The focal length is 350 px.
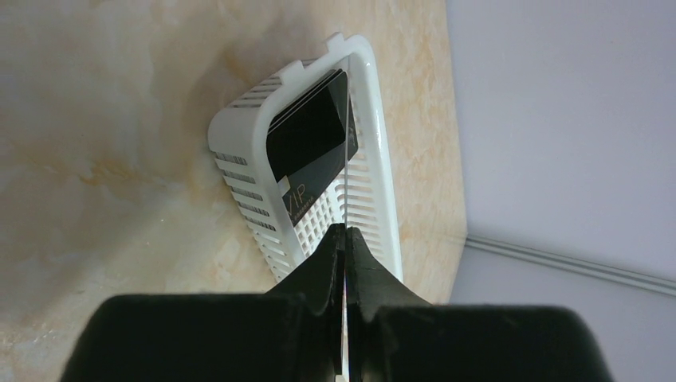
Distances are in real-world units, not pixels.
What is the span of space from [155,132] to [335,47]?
0.283 feet

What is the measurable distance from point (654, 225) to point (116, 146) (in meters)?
0.837

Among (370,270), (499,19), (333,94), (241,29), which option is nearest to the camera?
(370,270)

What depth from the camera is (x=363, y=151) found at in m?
0.230

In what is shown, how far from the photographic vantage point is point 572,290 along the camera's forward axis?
0.850 m

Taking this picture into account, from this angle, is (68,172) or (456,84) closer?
(68,172)

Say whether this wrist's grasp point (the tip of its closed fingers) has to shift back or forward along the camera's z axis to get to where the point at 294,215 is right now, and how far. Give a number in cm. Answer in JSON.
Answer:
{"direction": "forward", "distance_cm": 2.9}

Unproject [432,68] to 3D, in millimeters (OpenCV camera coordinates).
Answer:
(108, -150, 417)

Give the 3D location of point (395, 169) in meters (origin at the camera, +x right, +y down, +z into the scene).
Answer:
(0.056, -0.024, 0.370)

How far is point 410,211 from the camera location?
44.5 centimetres

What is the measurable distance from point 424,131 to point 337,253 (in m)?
0.359

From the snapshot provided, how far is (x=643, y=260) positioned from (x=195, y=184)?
37.10 inches

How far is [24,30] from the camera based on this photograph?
96 mm

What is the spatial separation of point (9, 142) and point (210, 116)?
0.071 m

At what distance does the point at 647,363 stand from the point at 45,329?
1.027m

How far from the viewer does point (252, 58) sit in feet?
0.557

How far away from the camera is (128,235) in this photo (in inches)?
5.21

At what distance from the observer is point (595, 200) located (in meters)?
0.639

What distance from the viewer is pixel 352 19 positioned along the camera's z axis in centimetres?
24.4

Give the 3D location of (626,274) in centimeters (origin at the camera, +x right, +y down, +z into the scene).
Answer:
(67.3, 19.9, 80.8)

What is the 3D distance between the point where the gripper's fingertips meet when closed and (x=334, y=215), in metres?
0.115

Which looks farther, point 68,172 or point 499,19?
point 499,19

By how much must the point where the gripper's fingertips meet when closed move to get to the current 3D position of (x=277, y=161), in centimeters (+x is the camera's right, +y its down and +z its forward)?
(-3.0, -3.3, 0.8)

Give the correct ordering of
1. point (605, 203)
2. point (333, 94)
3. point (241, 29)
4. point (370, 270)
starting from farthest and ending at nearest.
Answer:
point (605, 203)
point (333, 94)
point (241, 29)
point (370, 270)

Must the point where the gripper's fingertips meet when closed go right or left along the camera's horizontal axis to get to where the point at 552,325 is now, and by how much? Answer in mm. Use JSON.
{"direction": "right", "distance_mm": 19}

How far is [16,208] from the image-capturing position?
0.332 ft

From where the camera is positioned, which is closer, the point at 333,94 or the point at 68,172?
the point at 68,172
